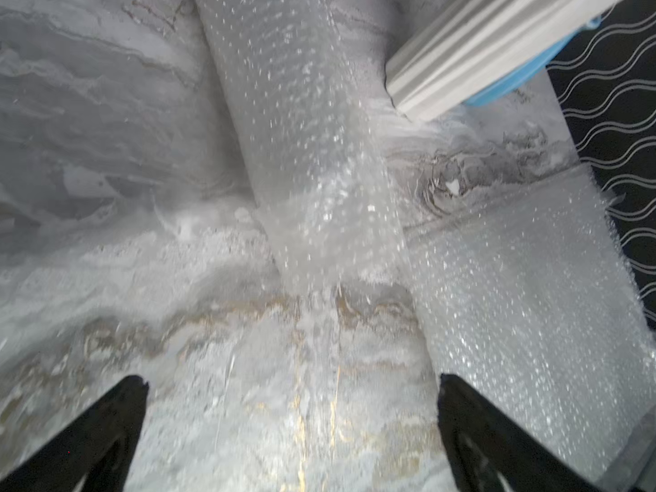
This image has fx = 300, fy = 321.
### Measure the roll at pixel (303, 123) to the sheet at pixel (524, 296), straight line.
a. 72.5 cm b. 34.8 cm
b.

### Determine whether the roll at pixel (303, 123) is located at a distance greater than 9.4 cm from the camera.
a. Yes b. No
a.

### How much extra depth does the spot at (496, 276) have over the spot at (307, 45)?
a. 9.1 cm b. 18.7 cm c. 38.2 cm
b.

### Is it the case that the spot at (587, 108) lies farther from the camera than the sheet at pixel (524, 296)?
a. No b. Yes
b.

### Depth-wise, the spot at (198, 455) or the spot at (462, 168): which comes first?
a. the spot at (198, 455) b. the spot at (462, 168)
a.

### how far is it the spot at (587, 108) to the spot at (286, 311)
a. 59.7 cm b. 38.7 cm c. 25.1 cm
a.

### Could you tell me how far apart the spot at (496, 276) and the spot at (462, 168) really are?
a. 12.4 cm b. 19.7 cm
a.

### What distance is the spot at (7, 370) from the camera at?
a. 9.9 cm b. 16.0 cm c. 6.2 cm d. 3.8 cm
b.

